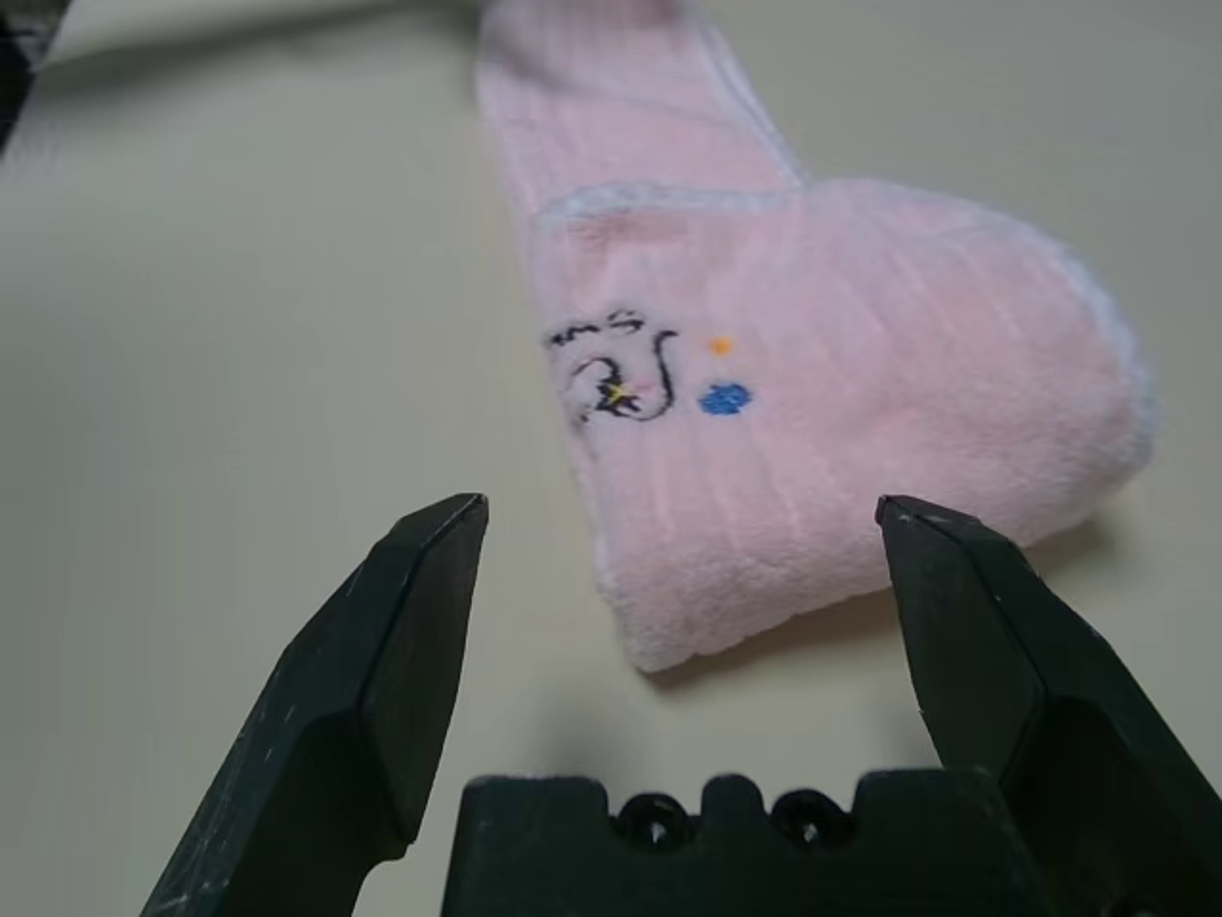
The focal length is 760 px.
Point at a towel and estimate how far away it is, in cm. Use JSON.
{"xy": [783, 344], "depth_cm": 19.1}
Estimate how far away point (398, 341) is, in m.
0.239
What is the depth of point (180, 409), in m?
0.217
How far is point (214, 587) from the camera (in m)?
0.180
